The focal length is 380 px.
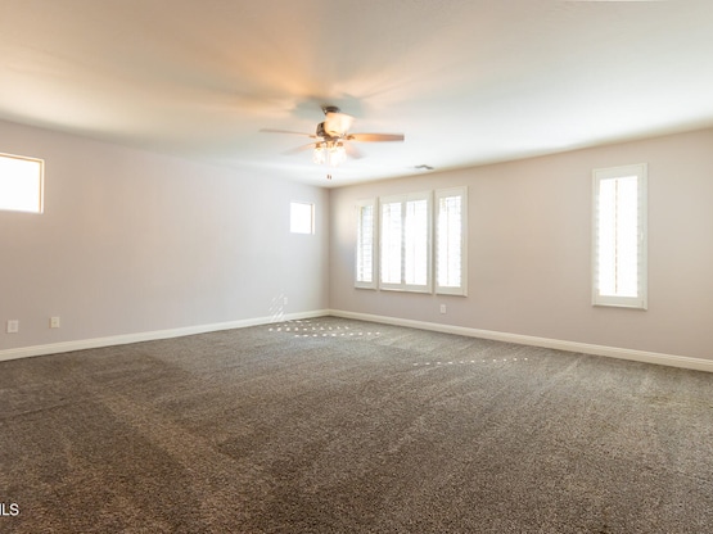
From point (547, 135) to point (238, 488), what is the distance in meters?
4.57

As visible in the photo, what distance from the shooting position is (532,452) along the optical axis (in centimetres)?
235

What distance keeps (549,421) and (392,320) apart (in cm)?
404

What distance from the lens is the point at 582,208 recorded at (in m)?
4.95

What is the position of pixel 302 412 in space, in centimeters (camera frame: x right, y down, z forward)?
(-41, 109, 285)

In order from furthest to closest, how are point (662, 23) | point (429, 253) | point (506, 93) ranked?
point (429, 253) → point (506, 93) → point (662, 23)

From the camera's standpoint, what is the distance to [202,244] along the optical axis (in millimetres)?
5773

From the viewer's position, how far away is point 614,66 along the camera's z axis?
9.54 feet

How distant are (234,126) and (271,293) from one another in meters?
3.29

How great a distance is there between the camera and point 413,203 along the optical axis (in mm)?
6516

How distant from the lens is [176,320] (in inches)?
216

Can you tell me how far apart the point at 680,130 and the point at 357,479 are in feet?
16.0

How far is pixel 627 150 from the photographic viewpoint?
15.3ft

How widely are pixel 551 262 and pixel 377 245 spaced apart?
2872 millimetres

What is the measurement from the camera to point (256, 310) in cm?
650

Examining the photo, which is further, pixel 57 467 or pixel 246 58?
pixel 246 58

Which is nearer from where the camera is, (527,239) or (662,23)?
(662,23)

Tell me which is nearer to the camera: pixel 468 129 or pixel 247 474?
pixel 247 474

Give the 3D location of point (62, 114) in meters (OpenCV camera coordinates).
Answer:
(-3.03, -1.57, 3.81)

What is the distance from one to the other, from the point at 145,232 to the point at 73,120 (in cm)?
164

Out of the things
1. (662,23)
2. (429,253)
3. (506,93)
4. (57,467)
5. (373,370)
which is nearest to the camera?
(57,467)

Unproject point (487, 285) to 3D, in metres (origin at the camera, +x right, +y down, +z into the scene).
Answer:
(1.91, 0.27, 5.75)

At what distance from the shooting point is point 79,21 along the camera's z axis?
228 centimetres
